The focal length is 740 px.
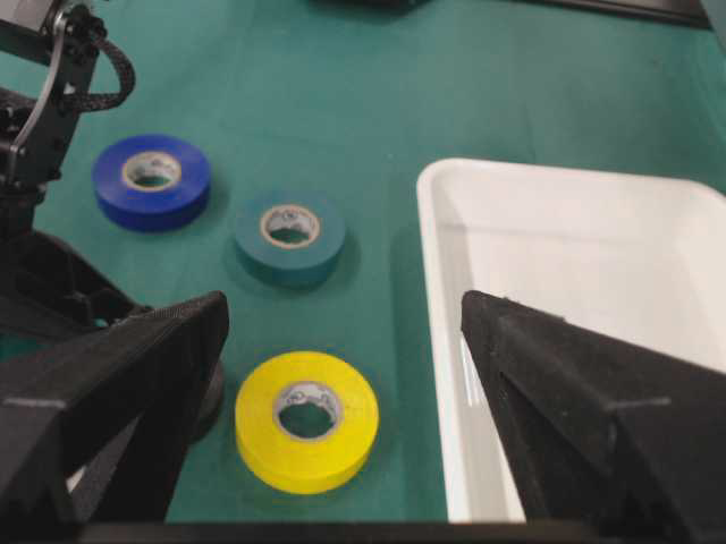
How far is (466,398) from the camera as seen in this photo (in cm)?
41.7

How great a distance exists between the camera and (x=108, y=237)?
457mm

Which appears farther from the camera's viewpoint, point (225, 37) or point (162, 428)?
point (225, 37)

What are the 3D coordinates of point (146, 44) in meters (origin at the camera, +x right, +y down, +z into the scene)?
(-0.171, -0.192, 0.593)

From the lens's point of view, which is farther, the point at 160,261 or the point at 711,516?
the point at 160,261

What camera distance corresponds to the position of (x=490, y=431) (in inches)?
16.02

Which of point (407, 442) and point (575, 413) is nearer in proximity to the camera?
point (575, 413)

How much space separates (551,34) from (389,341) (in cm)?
41.6

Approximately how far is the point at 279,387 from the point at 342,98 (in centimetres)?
28.5

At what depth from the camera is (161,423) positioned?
0.128 metres

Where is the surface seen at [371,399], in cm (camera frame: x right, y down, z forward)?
(0.7, 6.2, 39.0)

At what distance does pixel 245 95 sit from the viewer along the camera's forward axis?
0.569 metres

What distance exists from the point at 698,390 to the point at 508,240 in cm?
42.2

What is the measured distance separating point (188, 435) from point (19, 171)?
0.573ft

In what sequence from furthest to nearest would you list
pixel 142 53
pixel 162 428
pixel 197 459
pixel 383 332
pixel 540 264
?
pixel 142 53 > pixel 540 264 > pixel 383 332 > pixel 197 459 > pixel 162 428

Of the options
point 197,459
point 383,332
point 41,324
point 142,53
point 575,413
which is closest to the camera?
point 575,413

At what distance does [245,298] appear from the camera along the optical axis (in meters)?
0.442

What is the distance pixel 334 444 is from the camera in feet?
1.211

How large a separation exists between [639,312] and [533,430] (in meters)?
0.388

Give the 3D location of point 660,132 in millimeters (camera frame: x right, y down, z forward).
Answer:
(256, -127, 623)

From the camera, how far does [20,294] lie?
0.288 metres

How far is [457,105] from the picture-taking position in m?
0.603
